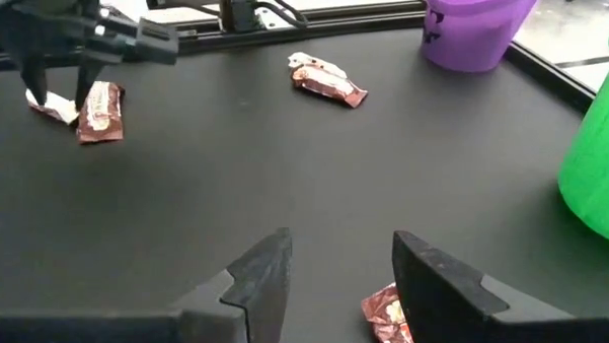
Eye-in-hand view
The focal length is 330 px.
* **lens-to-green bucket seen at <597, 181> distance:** 25.0cm
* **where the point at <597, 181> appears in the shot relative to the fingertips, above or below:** above
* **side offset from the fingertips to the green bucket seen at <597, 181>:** 20.6cm to the right
